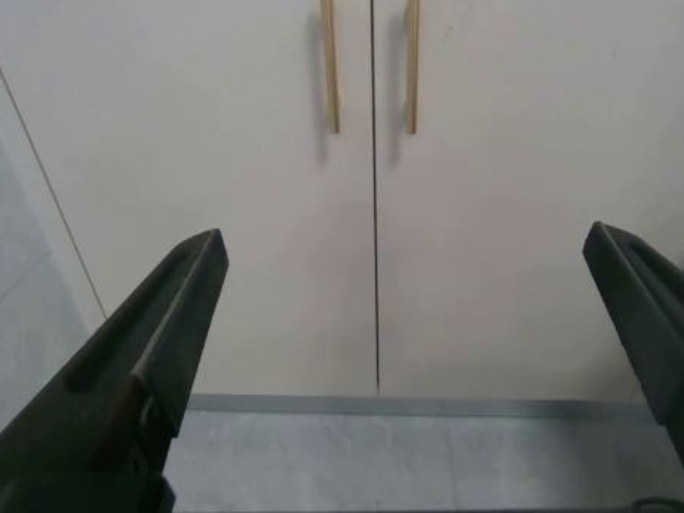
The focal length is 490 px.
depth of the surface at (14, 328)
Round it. 60 cm.
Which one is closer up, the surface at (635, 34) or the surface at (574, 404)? The surface at (635, 34).
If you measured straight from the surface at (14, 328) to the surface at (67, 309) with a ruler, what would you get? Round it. 8 cm.
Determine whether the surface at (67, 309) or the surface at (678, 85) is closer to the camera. The surface at (678, 85).
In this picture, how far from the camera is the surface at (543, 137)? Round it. 51 cm.
